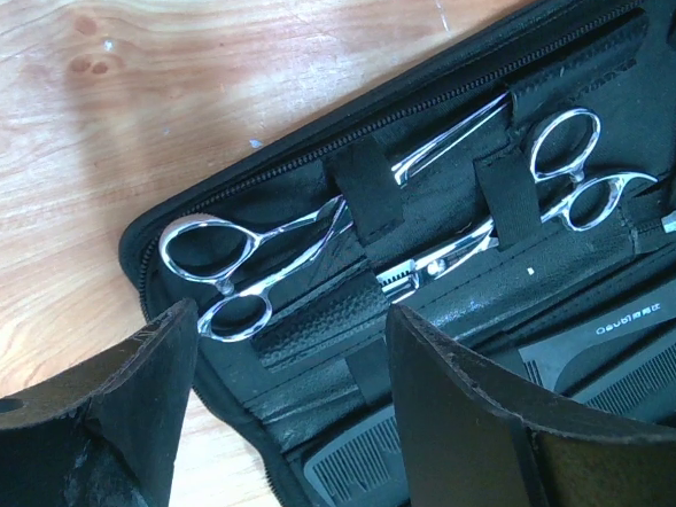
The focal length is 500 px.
1. Quick one: how much further out is the surface at (546,256) than the surface at (378,129) in millimeters? Answer in JSON.
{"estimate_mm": 49}
2. Quick one: how much further out is the surface at (61,252) than the surface at (499,493) in millimeters? Answer in JSON.
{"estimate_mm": 85}
3. Quick one: how much further out is the surface at (512,325) than the surface at (388,61) in millimeters? Answer in JSON.
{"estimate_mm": 61}
4. How far is the surface at (631,141) from me, looking through this camera in millimeters? Answer in JSON.
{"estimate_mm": 201}
5. how far away is the surface at (499,493) from the surface at (61,252)
In millimeters, please. Answer in JSON.
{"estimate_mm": 146}
